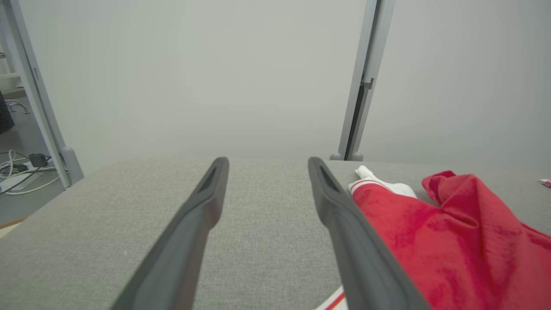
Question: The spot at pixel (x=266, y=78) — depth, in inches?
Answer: 25.6 in

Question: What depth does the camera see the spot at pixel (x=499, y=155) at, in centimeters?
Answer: 76.9 cm

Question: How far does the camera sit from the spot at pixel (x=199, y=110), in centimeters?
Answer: 69.1 cm

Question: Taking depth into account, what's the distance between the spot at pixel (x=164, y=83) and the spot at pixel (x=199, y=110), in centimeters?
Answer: 13.2 cm

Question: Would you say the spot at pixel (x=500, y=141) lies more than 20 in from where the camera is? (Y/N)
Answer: Y

